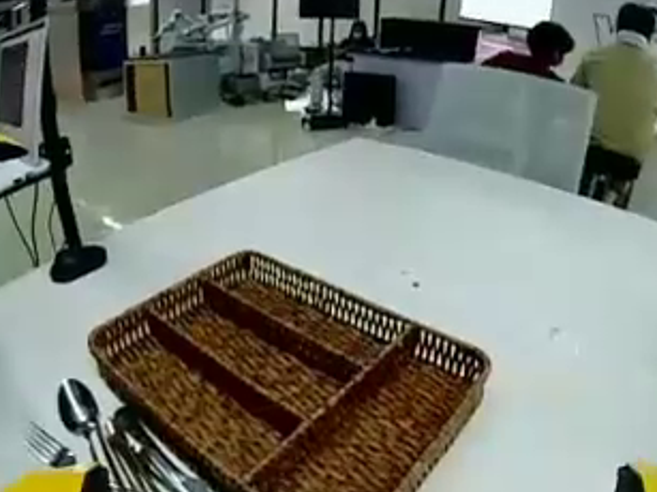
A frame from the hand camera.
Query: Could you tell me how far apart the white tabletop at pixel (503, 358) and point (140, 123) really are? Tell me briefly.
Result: Around 17.5 feet.
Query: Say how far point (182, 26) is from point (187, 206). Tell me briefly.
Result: About 18.0 feet apart.
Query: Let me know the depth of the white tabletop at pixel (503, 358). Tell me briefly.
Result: I'd say 1.6 feet.
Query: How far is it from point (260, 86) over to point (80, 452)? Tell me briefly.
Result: ~18.8 feet
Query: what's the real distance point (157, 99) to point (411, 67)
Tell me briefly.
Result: approx 9.5 feet
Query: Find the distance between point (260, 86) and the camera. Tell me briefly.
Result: Approximately 18.3 feet.
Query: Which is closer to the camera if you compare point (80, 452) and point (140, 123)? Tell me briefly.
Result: Point (80, 452) is closer.
